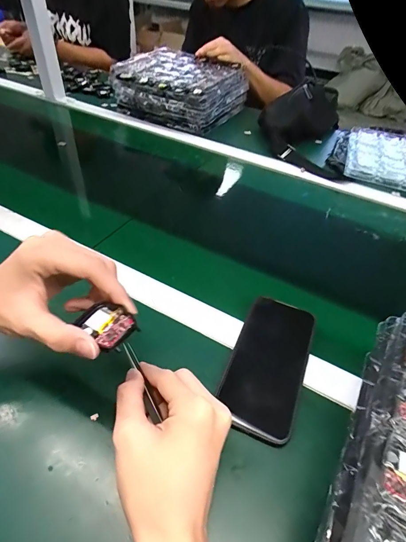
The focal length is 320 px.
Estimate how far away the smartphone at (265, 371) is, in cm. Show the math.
Edge pixels: (290, 306), (247, 433)
Actual span parallel to the image plane ~ 14.6 cm
Span in the image = sqrt((290 - 247)**2 + (433 - 306)**2) = 134 px
Distance from the camera = focal length * actual span / span in the image = 320 * 14.6 / 134 = 34.9 cm
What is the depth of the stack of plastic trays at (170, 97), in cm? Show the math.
Edge pixels: (110, 71), (244, 105)
Actual span parallel to the image plane ~ 37.1 cm
Span in the image = sqrt((244 - 110)**2 + (105 - 71)**2) = 138 px
Distance from the camera = focal length * actual span / span in the image = 320 * 37.1 / 138 = 86.0 cm
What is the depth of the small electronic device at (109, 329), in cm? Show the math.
Edge pixels: (90, 308), (125, 340)
Actual span parallel to the image plane ~ 3.8 cm
Span in the image = sqrt((125 - 90)**2 + (340 - 308)**2) = 47 px
Distance from the camera = focal length * actual span / span in the image = 320 * 3.8 / 47 = 25.9 cm
